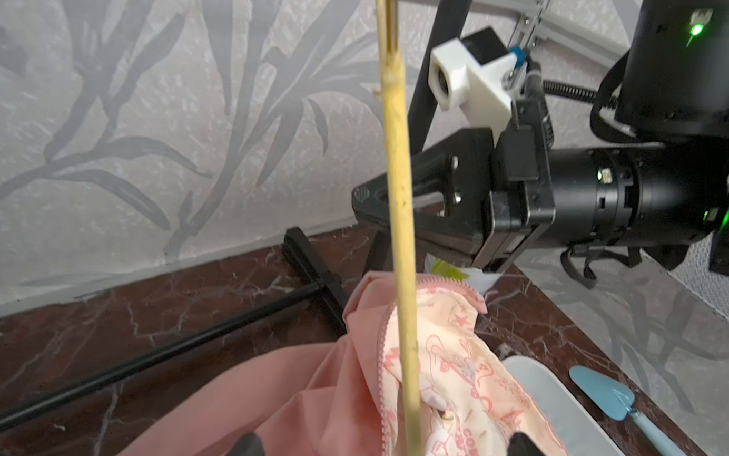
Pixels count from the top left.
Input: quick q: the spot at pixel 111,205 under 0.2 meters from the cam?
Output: No
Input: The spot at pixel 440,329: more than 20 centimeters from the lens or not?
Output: Yes
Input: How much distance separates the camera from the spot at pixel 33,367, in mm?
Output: I'd say 404 millimeters.
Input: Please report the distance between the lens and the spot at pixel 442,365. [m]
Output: Approximately 0.278 meters.
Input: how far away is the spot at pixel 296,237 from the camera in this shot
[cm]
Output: Estimated at 57.4 centimeters.
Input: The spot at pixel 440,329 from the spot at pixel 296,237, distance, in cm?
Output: Approximately 34.1 centimeters.
